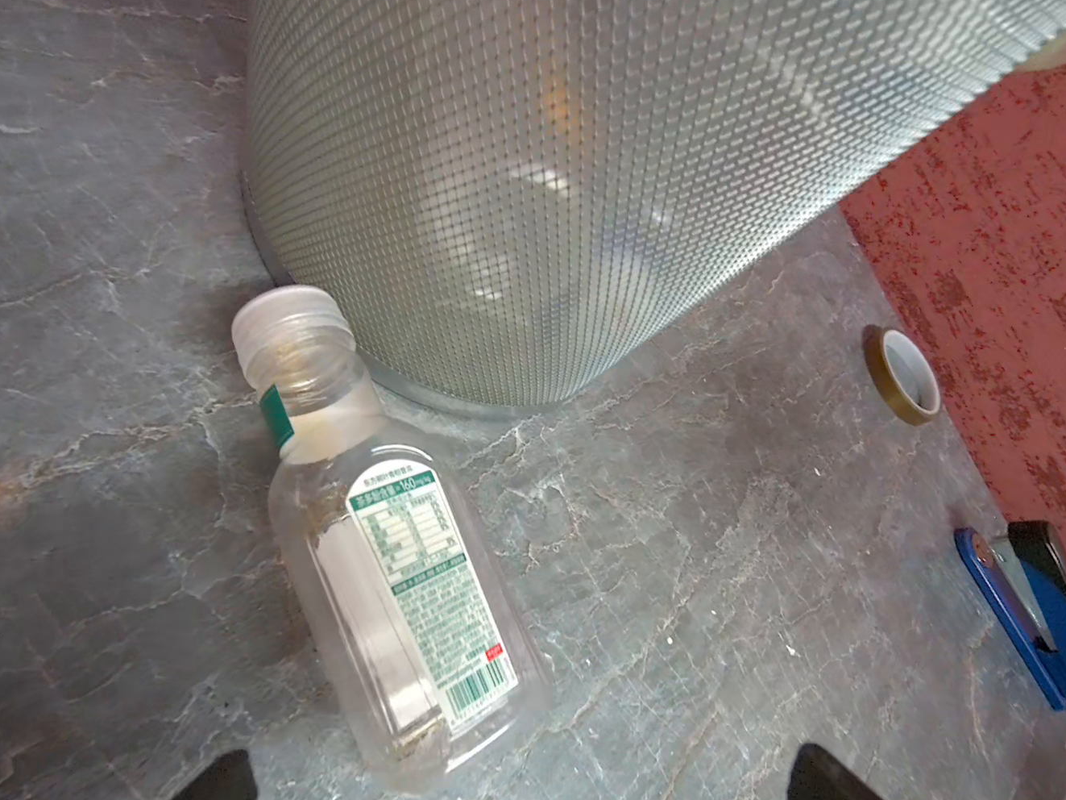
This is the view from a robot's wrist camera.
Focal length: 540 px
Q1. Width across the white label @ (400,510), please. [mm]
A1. 26 mm

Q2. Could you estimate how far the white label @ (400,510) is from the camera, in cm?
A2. 17.1 cm

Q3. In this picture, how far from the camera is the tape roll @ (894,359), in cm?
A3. 52.4 cm

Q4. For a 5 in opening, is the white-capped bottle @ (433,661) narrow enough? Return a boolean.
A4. true

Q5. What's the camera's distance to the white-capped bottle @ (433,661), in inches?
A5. 6.3 in

